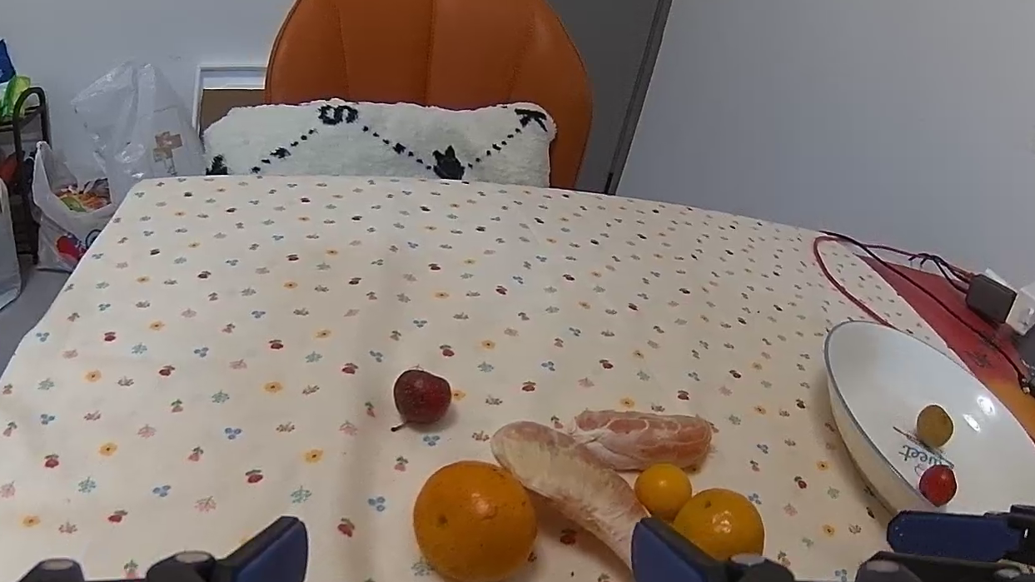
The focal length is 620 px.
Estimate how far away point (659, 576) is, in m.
0.124
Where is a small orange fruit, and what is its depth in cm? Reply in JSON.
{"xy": [663, 486], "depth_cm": 24.5}
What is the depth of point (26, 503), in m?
0.196
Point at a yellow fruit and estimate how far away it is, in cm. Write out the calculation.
Pixel: (473, 516)
Edges: (413, 522), (535, 522)
Apparent span = 535 - 413 = 122 px
Actual span ≈ 4.2 cm
Distance from the camera = focal length * actual span / apparent span = 620 * 4.2 / 122 = 21.3 cm
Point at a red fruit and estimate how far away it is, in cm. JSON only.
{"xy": [936, 483], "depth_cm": 27.6}
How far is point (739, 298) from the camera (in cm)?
44.2
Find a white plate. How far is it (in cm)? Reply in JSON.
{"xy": [885, 374], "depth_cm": 36.8}
